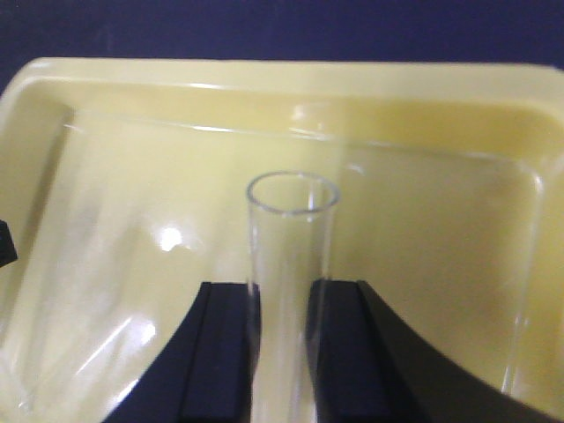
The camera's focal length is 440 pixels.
Operator: How far into the scene is the surface at (x=497, y=337), counting from the camera? Give it in millimetres. No need to be exact.
Robot: 155 millimeters
Operator: How far into the scene is the surface at (x=341, y=40), counting from the camera? Give it in millimetres. No need to be exact.
Robot: 208 millimeters
Operator: How far into the scene is the surface at (x=266, y=286), counting from the camera? Give it in millimetres. No need to be exact.
Robot: 188 millimeters
